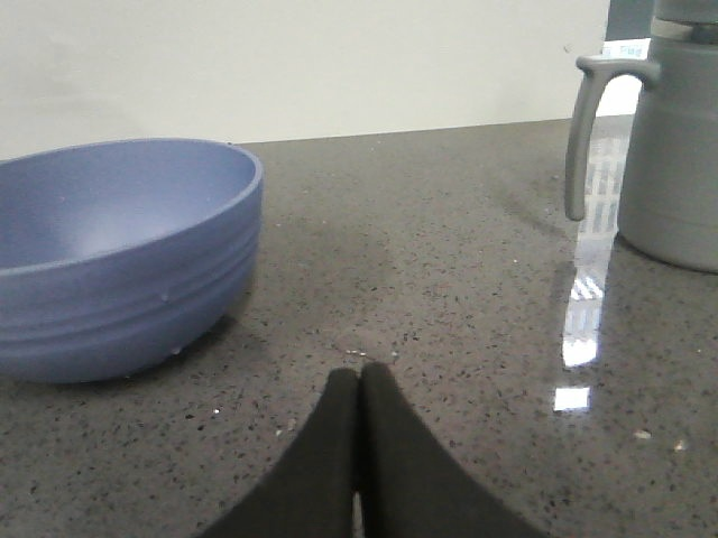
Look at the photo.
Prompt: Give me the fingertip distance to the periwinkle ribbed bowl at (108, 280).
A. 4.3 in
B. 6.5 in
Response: A. 4.3 in

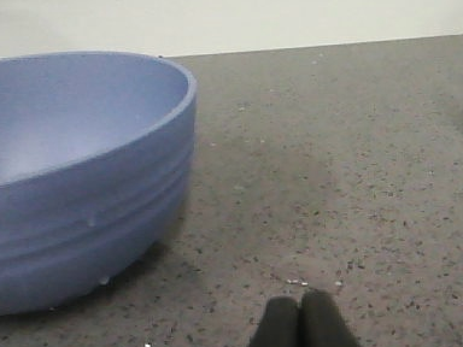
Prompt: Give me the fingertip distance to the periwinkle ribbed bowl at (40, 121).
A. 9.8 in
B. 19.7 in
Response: A. 9.8 in

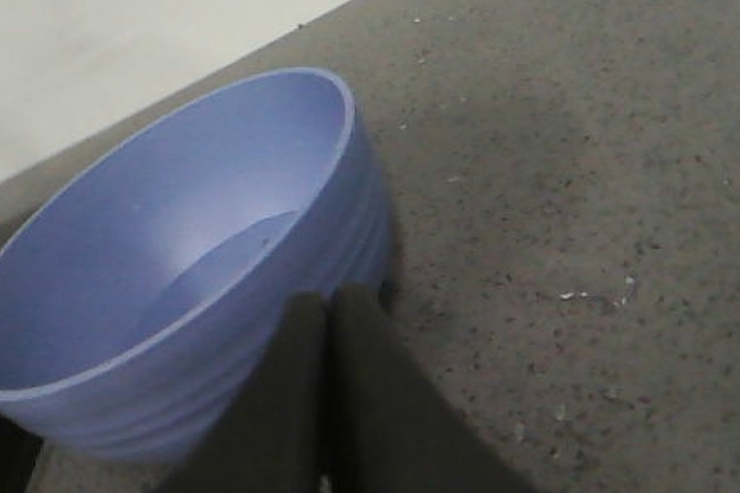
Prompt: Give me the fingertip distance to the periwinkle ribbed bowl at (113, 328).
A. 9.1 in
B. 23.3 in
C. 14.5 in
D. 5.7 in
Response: A. 9.1 in

